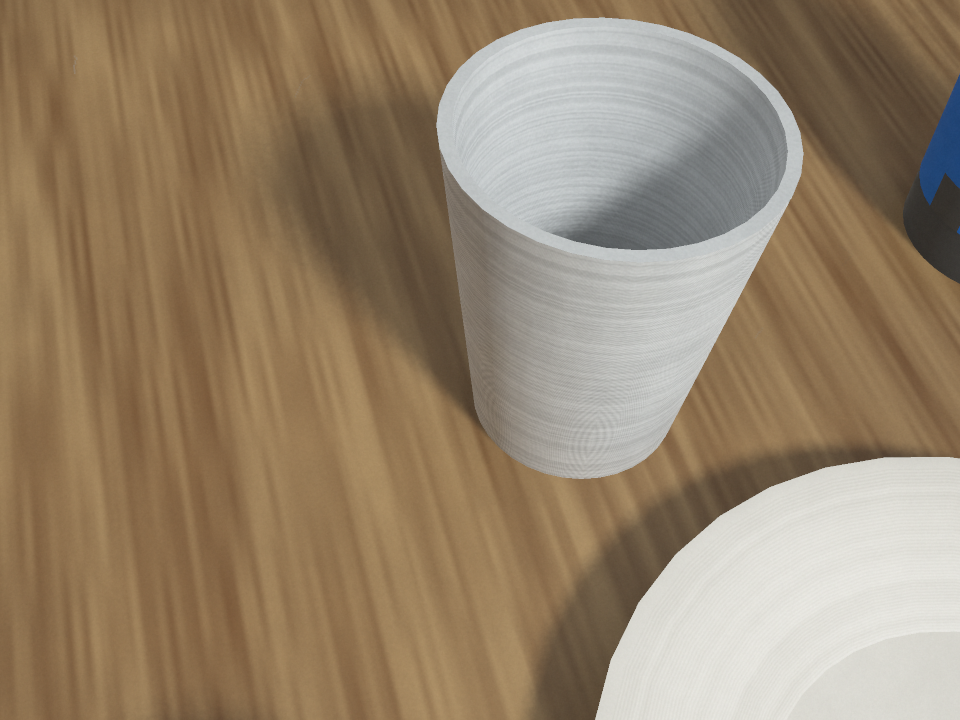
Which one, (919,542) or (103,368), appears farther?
(103,368)

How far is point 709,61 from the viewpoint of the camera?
0.260m

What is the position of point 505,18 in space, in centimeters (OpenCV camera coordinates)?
(0.8, -11.2, 40.5)

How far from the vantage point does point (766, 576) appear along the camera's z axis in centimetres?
26.3

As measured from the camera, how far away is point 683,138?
274 mm

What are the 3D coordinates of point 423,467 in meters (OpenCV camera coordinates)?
(-0.013, 0.025, 0.293)

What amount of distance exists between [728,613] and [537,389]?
61mm

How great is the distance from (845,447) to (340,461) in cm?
12.3

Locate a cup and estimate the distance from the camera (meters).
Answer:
(606, 178), 0.289 meters

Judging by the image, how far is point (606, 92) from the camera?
27.3 cm

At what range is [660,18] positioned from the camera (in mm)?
408

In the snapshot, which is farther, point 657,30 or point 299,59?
point 299,59

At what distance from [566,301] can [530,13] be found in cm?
20.2

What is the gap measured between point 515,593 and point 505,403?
0.138ft

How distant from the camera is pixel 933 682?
0.260m

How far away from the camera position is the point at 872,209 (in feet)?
1.167

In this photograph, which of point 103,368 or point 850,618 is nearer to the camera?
point 850,618

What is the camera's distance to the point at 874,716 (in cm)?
25.5
